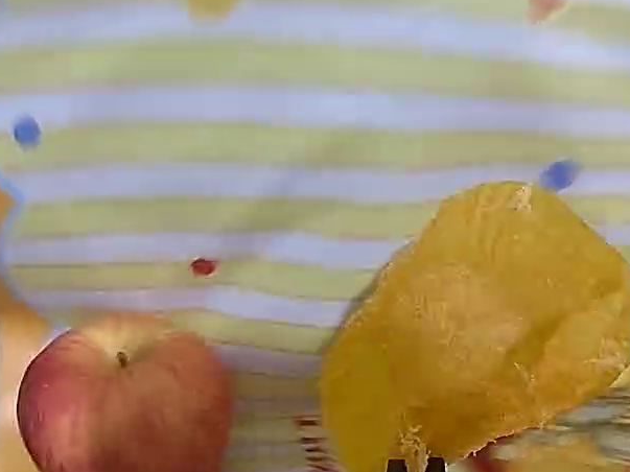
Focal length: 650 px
Which way would a fan aimed from the red apple at the crumpled yellow wrapper push the air, right or left as seen by the camera? Answer: right
Should I tell a person facing the camera to turn to their right from the red apple to find the crumpled yellow wrapper? Answer: no
If a horizontal line sweeps down the photo from its top edge, which would it touch first, the crumpled yellow wrapper or the red apple? Answer: the crumpled yellow wrapper
In a Cartesian frame with y pointing up over the image, would subtracting the y of the crumpled yellow wrapper from the y of the red apple give a negative or positive number? Answer: negative
